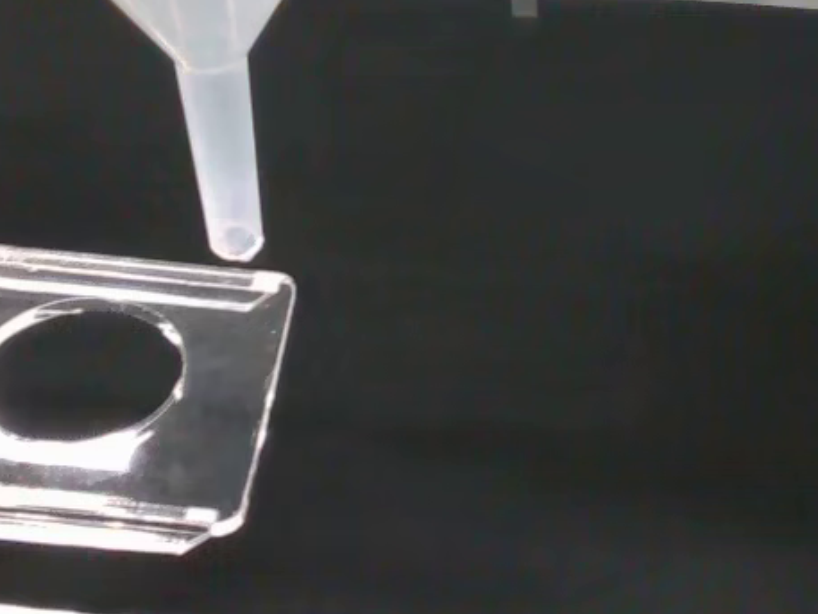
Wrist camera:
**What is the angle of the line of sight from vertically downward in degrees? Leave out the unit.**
48

